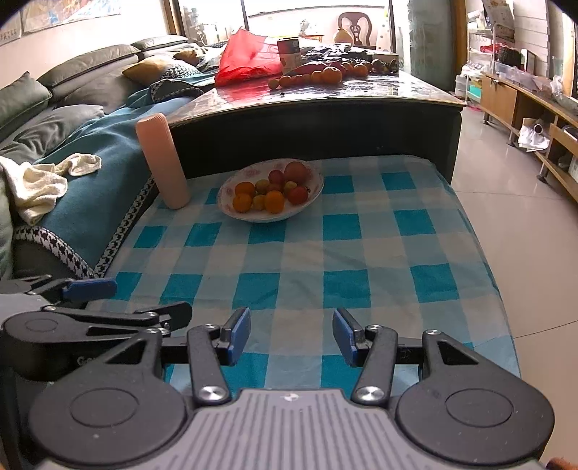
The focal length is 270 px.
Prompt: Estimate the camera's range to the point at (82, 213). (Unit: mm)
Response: 319 mm.

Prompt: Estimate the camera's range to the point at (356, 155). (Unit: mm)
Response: 482 mm.

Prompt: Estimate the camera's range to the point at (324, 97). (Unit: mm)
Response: 397 mm.

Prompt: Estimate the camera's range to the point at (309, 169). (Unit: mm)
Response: 446 mm.

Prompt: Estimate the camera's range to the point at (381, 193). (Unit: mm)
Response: 412 mm.

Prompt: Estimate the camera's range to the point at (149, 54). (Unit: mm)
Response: 1251 mm.

